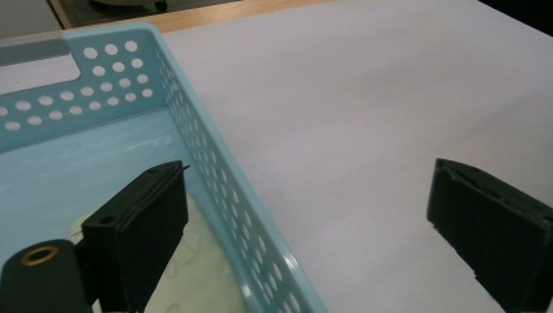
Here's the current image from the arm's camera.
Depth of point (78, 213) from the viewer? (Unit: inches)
8.2 in.
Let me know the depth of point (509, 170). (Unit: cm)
27.5 cm.
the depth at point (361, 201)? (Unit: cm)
23.9 cm.
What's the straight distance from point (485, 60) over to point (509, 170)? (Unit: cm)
20.7 cm.
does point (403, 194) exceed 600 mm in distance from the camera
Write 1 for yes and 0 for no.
0
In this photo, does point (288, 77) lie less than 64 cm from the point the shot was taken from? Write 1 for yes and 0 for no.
1
